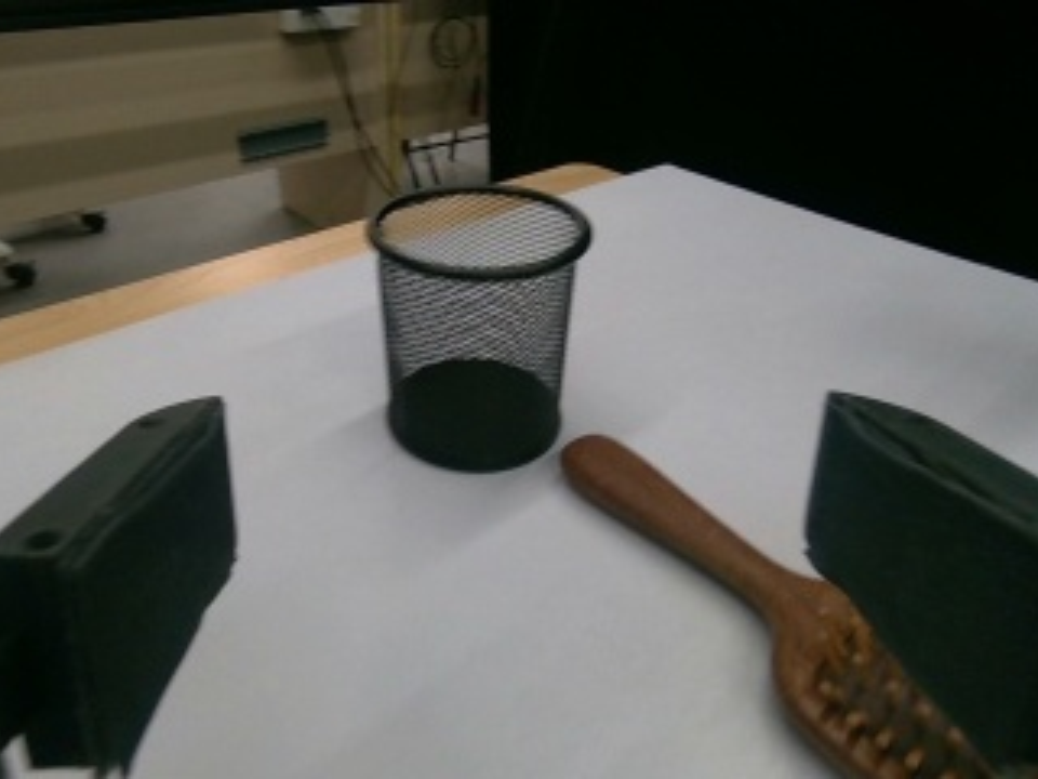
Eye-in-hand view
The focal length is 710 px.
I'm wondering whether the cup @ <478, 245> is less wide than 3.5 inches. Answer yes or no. Yes
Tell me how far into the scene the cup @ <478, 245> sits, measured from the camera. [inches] Somewhere near 12.4 inches.
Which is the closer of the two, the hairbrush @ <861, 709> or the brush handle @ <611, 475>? Pretty sure it's the hairbrush.
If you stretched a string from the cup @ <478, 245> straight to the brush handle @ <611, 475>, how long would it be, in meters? 0.116 meters
